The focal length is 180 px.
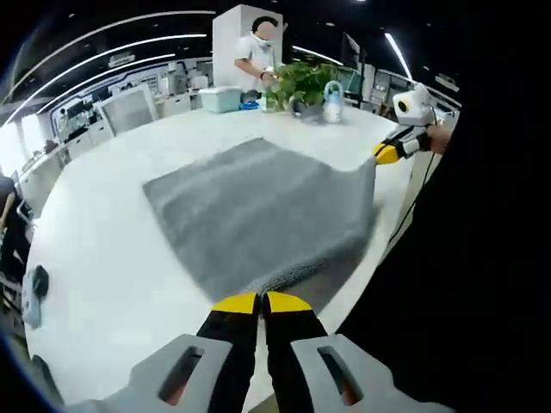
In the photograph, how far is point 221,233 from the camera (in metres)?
0.231

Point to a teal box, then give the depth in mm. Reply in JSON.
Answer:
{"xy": [219, 97], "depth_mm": 776}

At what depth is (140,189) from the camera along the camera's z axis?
31.2 cm

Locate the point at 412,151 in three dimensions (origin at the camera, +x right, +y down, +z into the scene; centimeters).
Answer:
(26.0, -10.4, 23.8)

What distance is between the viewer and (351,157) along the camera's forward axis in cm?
45.1

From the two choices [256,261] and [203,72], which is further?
[203,72]

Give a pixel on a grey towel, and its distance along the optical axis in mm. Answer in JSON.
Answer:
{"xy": [250, 215], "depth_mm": 259}

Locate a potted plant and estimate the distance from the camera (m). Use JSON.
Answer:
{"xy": [297, 81], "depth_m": 0.681}

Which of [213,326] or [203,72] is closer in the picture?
[213,326]

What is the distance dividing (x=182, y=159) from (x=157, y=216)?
21.0 centimetres

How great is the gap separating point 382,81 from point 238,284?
748.1 cm

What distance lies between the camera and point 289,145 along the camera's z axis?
18.93 inches

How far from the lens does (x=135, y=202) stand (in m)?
0.281

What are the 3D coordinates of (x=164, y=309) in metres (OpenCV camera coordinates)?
(-0.111, 0.108, 0.152)

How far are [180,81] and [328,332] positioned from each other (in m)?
3.867

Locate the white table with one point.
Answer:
(103, 258)

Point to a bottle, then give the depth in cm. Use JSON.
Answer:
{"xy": [333, 89], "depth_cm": 67.8}

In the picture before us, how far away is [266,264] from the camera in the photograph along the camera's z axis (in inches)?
7.90

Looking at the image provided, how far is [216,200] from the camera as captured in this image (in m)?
0.282

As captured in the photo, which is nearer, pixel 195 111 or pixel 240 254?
pixel 240 254

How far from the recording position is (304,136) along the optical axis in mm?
554

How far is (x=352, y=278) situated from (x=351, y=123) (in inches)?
35.02
